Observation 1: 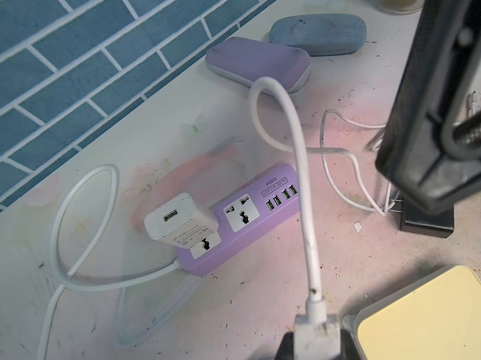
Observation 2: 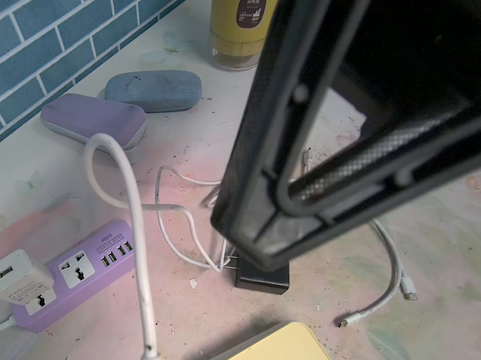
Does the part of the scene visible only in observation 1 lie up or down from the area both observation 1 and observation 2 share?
down
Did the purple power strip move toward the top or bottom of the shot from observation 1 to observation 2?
bottom
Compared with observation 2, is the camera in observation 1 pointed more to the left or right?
left
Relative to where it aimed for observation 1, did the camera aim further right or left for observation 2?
right
